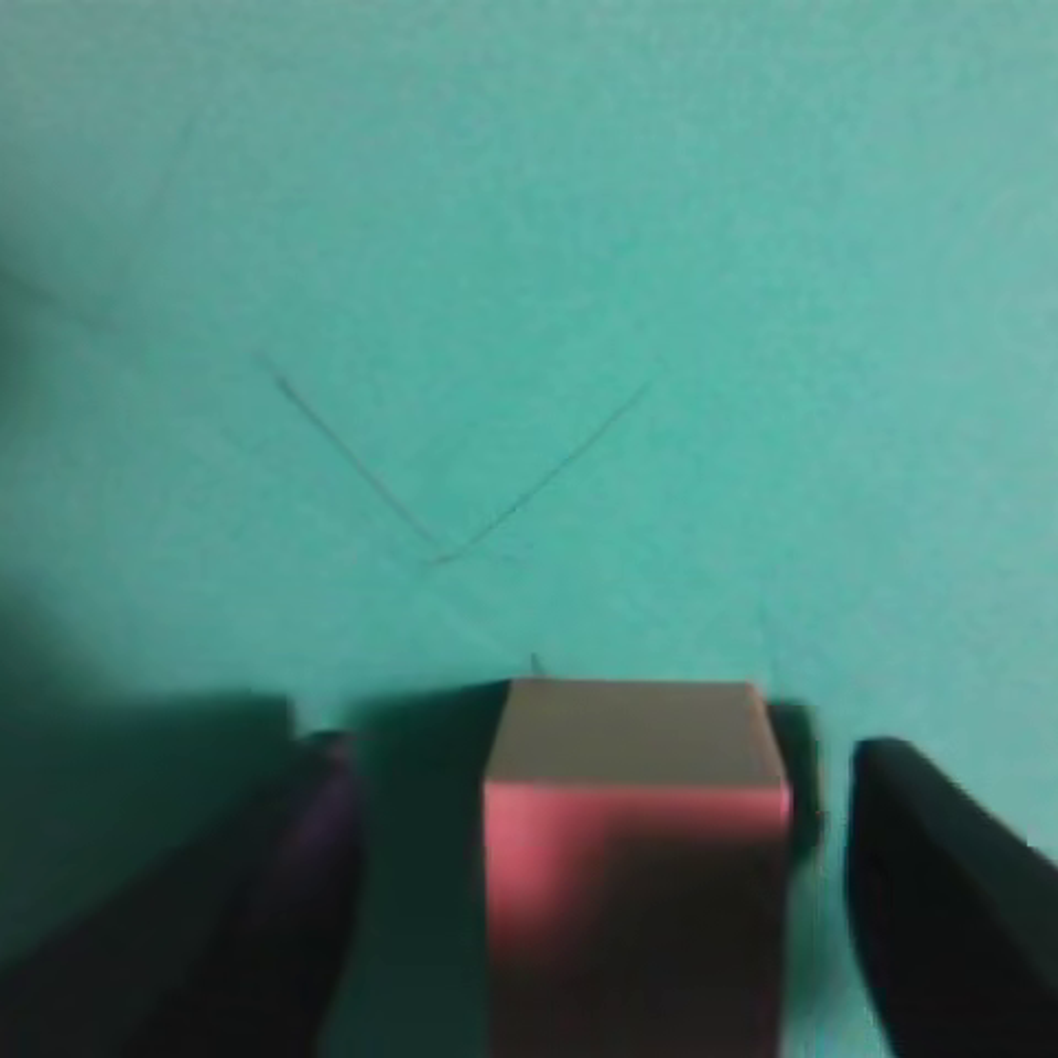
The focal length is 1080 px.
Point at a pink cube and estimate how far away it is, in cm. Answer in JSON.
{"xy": [635, 794], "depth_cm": 10.5}
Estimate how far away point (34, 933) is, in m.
0.142
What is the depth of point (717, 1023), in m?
0.110
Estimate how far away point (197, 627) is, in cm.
13.4
